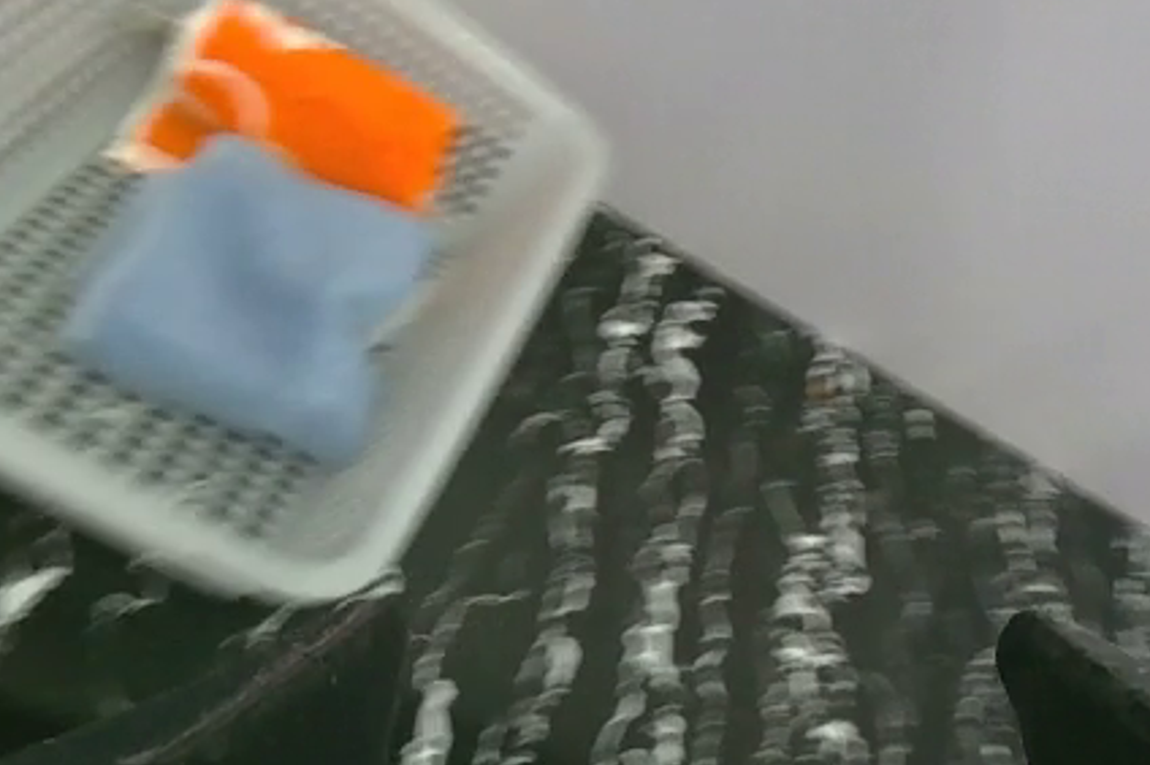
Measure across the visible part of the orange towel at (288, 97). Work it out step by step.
Physical span ≈ 14.7 cm
Endpoints: (160, 80), (455, 121)
Apparent span = √((455 − 160)² + (121 − 80)²) = 298 px
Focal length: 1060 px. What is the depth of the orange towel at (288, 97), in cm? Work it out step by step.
Distance = focal length × physical span / apparent span = 1060 × 14.7 / 298 = 52.3 cm
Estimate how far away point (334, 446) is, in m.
0.49
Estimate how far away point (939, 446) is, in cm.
83.0
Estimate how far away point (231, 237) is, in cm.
48.2
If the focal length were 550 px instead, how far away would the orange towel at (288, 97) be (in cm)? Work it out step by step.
Distance = focal length × physical span / apparent span = 550 × 14.7 / 298 = 27.1 cm
